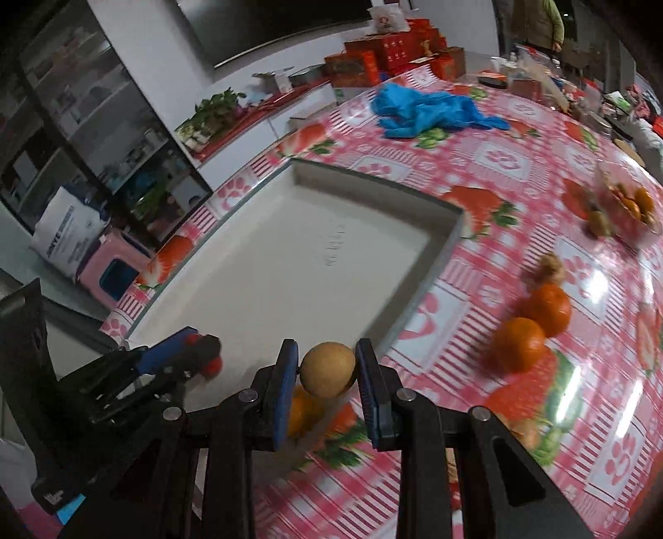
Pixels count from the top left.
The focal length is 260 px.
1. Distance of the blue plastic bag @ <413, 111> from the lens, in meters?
The camera is 0.300 meters from the blue plastic bag @ <413, 111>.
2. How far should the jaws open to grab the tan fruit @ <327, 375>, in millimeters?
Roughly 24 millimeters.
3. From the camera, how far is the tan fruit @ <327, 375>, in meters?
It's roughly 0.101 meters from the lens.
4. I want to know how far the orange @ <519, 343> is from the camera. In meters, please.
I'd say 0.118 meters.
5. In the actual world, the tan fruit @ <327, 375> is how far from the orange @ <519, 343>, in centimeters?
~11.7 centimeters
